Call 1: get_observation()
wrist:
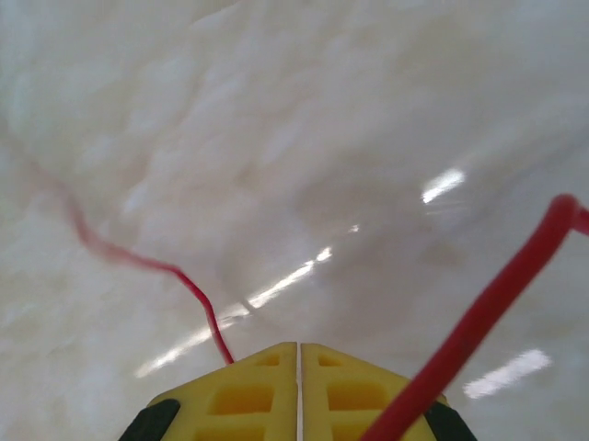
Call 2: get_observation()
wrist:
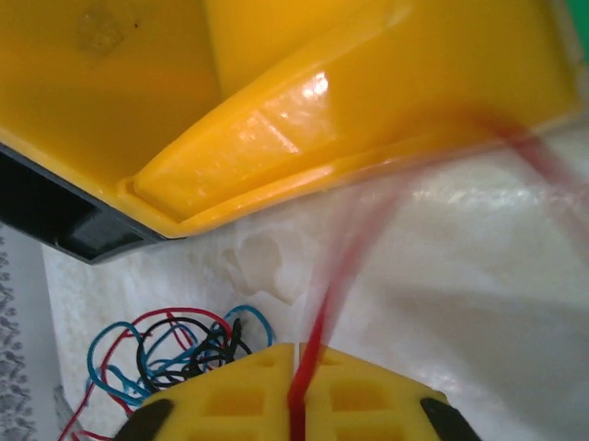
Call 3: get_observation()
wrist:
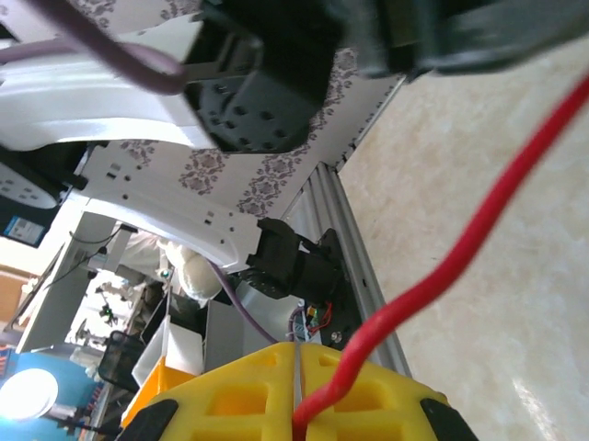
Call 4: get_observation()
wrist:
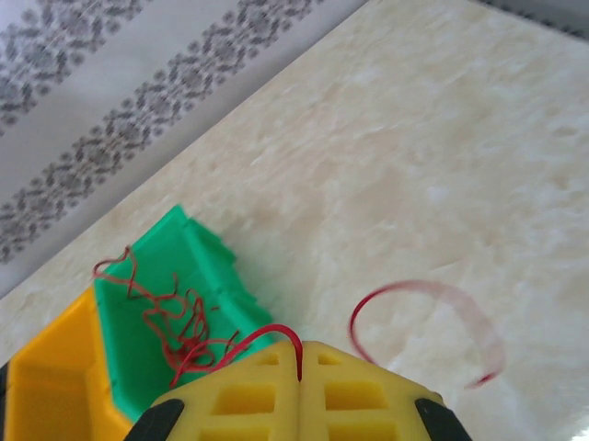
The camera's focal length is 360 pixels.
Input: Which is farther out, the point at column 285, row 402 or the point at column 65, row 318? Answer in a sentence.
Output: Of the point at column 285, row 402 and the point at column 65, row 318, the one sitting further away is the point at column 65, row 318.
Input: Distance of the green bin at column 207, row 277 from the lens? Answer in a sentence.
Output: The green bin at column 207, row 277 sits 0.292 m from the camera.
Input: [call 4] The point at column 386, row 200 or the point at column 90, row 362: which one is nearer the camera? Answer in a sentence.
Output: Of the point at column 90, row 362 and the point at column 386, row 200, the one nearer the lens is the point at column 386, row 200.
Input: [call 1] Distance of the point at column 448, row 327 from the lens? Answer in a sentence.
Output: The photo places the point at column 448, row 327 at a depth of 0.129 m.
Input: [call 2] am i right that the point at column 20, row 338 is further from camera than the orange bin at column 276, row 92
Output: yes
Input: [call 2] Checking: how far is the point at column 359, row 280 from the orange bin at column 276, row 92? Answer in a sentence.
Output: The distance separating the point at column 359, row 280 and the orange bin at column 276, row 92 is roughly 0.068 m.
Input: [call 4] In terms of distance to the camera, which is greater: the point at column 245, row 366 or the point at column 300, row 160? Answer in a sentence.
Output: Of the two, the point at column 245, row 366 and the point at column 300, row 160, the farther is the point at column 300, row 160.
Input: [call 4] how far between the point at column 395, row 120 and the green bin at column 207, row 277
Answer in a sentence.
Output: distance from the point at column 395, row 120 to the green bin at column 207, row 277 is roughly 0.249 m
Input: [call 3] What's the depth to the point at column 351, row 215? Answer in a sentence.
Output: The range from the camera to the point at column 351, row 215 is 0.559 m.
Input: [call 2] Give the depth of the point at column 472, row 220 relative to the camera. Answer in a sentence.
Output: The camera is separated from the point at column 472, row 220 by 0.085 m.
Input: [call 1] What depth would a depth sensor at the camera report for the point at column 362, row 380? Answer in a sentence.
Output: Looking through the camera, the point at column 362, row 380 is about 0.071 m away.
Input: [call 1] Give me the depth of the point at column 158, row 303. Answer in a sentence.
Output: As far as I can tell, the point at column 158, row 303 is 0.155 m from the camera.
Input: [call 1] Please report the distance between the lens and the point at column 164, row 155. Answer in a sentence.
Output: The camera depth at the point at column 164, row 155 is 0.153 m.
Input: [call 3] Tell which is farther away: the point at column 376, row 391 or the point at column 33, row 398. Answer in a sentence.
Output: Looking at the point at column 376, row 391 and the point at column 33, row 398, the one further back is the point at column 33, row 398.
